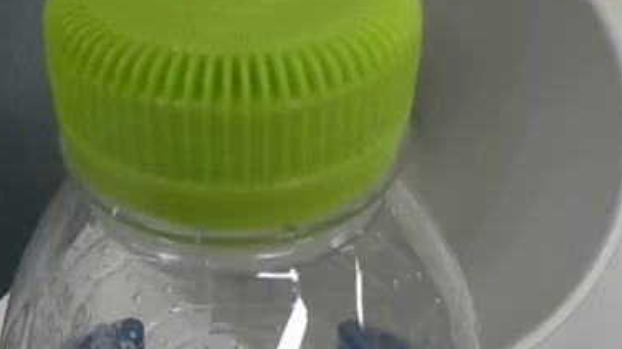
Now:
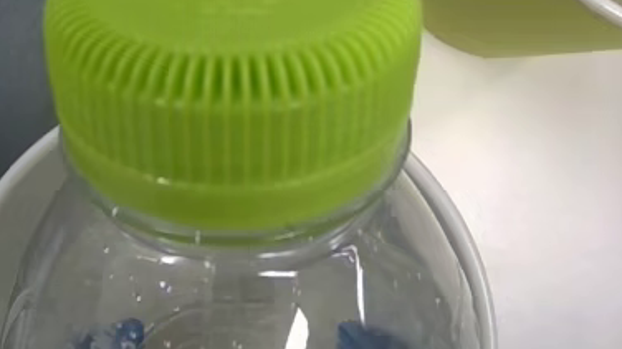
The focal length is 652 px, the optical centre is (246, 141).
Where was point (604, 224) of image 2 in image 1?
out of view
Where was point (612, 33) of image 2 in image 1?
out of view
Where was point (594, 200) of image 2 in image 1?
out of view
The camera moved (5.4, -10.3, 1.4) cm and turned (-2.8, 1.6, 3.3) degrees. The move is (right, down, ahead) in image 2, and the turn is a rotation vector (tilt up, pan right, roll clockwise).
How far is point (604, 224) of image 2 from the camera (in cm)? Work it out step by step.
Same point in image 1: out of view, so can't triangulate
Depth by eye ≈ 47.5 cm
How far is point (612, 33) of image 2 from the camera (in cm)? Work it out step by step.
Same point in image 1: out of view, so can't triangulate
Depth by eye ≈ 26.1 cm
